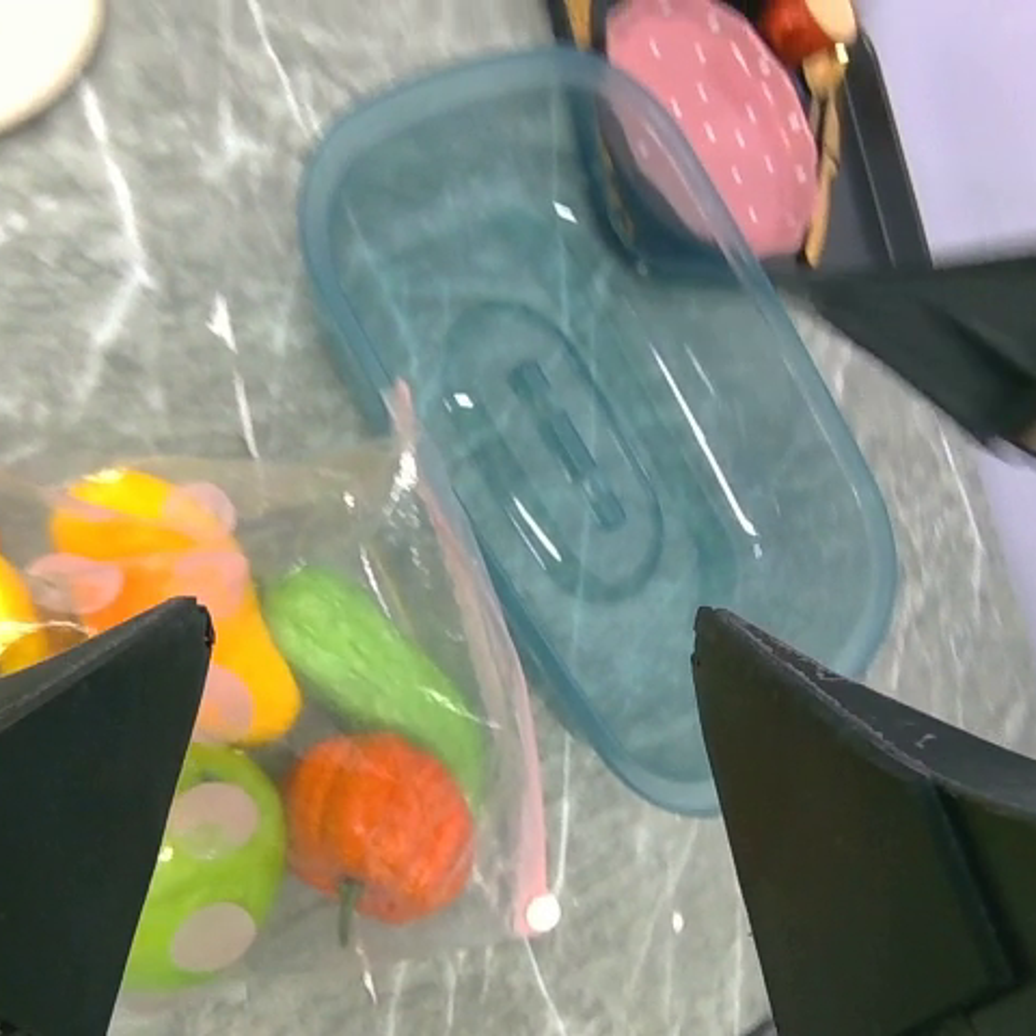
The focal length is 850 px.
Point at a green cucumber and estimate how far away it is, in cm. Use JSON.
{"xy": [329, 626], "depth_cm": 32.8}
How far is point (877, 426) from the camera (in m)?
0.633
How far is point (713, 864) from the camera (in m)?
0.472
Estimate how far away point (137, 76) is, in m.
0.390
